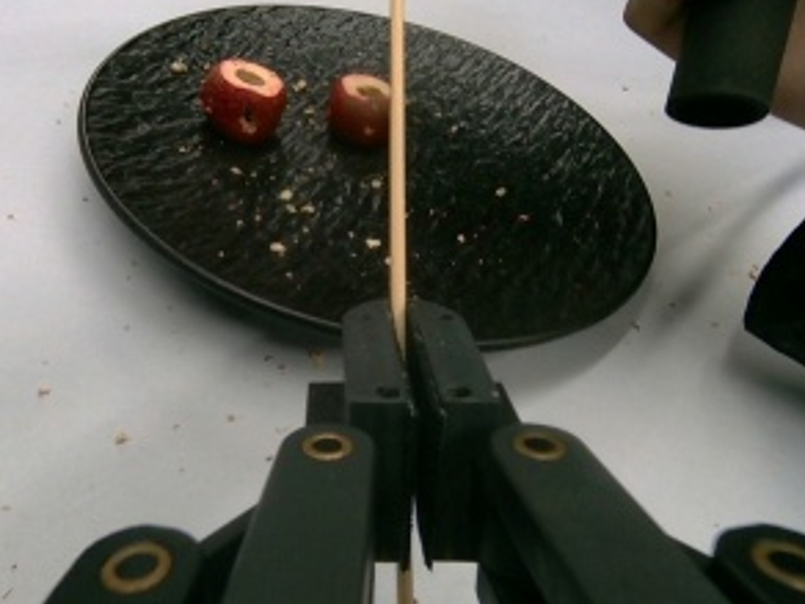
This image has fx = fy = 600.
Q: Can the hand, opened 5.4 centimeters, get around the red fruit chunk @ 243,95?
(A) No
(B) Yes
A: (B)
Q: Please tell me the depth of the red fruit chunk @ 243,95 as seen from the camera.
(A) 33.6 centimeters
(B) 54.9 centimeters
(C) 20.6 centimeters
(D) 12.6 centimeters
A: (C)
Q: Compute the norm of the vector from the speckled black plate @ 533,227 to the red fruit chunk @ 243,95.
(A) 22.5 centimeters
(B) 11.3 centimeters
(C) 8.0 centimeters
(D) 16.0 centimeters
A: (B)
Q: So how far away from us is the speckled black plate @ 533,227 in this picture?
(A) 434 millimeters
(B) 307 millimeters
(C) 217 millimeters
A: (C)
